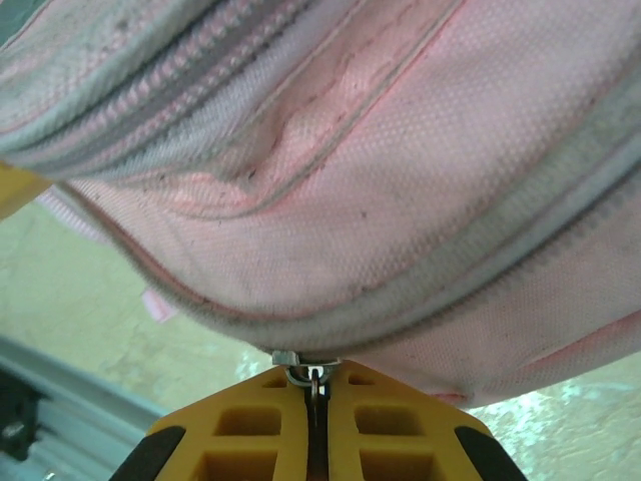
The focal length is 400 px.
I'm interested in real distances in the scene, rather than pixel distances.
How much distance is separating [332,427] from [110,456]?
13.30 inches

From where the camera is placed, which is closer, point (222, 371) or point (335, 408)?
point (335, 408)

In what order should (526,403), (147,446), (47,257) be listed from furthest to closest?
(47,257) > (526,403) > (147,446)

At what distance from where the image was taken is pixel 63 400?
33.1 centimetres

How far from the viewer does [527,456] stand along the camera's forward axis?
19.7 cm

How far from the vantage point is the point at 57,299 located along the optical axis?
318mm

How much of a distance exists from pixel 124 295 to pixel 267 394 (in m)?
0.253

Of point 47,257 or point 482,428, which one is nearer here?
point 482,428

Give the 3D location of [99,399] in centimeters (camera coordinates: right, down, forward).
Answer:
(-17.5, 12.9, 31.3)

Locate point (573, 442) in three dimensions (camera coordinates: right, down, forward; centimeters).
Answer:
(12.3, 9.8, 18.9)

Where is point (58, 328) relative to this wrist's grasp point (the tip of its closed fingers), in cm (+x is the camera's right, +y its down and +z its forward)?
(-21.4, 4.0, 22.8)

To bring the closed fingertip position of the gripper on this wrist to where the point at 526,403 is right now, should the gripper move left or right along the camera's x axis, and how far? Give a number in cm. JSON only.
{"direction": "right", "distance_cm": 10.3}

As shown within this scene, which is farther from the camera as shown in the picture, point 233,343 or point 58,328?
point 58,328

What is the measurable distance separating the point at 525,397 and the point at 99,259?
0.960ft

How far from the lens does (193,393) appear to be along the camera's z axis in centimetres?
27.4

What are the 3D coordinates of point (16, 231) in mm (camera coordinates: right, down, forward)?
(-253, -5, 328)

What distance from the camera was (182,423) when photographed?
0.064 meters

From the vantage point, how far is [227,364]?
260 mm

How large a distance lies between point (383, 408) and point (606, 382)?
0.167 meters

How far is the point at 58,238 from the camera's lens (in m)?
0.309

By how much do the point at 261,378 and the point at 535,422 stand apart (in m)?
0.175

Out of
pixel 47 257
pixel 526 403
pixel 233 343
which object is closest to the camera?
pixel 526 403

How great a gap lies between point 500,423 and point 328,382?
16.5 centimetres

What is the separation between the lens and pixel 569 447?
0.189m

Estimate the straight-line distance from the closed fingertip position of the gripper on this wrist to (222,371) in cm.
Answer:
18.9

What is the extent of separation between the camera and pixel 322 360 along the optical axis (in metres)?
0.078

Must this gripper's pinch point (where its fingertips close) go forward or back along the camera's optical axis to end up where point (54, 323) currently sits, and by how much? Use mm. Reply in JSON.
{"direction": "forward", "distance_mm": 228}
